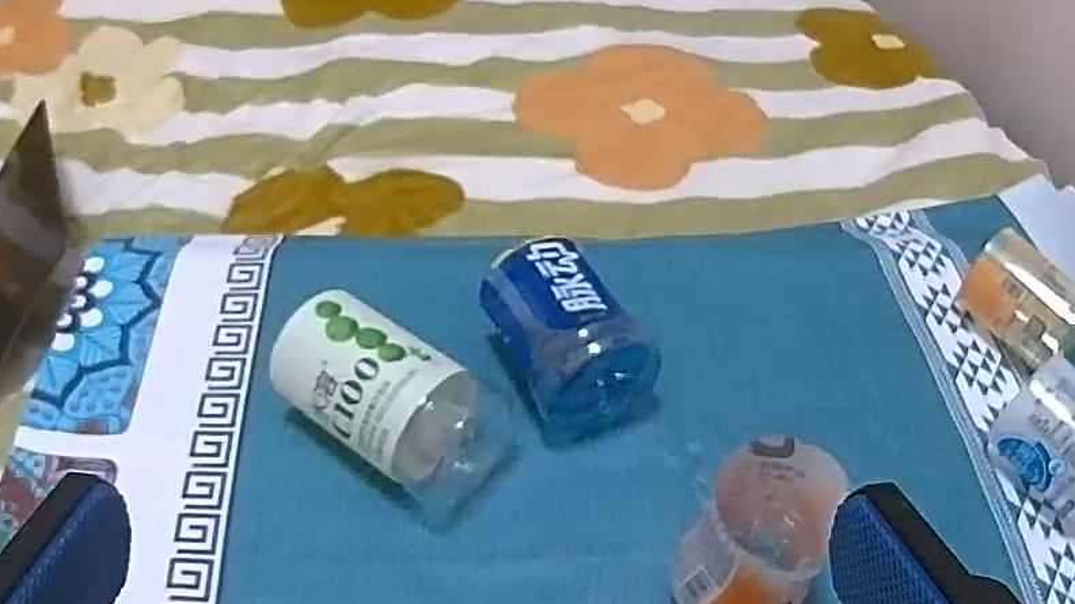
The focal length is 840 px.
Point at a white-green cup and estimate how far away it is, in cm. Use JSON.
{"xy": [384, 394], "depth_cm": 35.5}
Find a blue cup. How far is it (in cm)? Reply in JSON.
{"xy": [569, 335], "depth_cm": 38.0}
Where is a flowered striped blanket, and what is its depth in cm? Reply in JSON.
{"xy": [353, 63], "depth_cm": 99.8}
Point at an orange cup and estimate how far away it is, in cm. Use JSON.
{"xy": [753, 539], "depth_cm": 27.8}
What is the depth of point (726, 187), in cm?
84.1
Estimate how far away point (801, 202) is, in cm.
82.0
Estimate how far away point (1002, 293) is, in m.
0.425
